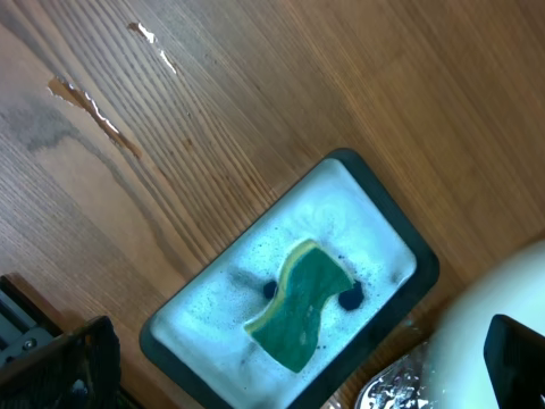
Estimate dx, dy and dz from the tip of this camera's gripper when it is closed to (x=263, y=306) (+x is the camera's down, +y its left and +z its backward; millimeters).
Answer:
(71, 15, -289)

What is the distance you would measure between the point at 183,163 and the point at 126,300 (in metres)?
0.141

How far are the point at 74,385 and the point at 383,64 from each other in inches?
16.31

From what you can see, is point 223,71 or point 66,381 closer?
point 66,381

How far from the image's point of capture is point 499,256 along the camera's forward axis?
44.8cm

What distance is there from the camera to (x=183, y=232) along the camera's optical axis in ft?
1.207

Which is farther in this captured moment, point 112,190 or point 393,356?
point 393,356

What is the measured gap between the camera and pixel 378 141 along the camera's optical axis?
1.339 feet

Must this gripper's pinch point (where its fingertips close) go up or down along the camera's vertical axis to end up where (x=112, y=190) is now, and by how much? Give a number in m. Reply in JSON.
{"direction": "up", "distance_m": 0.047}

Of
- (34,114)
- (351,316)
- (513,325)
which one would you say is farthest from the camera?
(351,316)

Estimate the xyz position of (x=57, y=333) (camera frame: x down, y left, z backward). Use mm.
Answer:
(115, 191, -343)

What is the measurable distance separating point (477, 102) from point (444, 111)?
5.1cm

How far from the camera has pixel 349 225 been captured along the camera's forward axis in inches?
15.82

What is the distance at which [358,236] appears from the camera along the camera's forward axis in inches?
15.92

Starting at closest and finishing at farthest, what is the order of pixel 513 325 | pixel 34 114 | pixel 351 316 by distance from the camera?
1. pixel 513 325
2. pixel 34 114
3. pixel 351 316

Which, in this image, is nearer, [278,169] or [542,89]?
[278,169]

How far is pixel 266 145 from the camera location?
382mm

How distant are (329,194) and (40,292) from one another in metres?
0.288

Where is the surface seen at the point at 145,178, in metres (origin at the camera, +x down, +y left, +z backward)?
(-0.024, 0.119, -0.359)

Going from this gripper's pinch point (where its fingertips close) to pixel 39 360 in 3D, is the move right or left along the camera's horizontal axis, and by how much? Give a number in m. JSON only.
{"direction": "left", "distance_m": 0.051}

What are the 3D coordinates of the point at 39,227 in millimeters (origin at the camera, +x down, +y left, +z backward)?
(21, 206, -342)

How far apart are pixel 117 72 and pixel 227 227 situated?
0.580 feet

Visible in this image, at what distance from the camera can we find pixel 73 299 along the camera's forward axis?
1.150 feet

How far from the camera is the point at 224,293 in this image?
376mm

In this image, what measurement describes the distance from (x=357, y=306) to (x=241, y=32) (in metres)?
0.315

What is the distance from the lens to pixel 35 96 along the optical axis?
13.28 inches

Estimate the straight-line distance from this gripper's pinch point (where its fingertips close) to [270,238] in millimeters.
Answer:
290
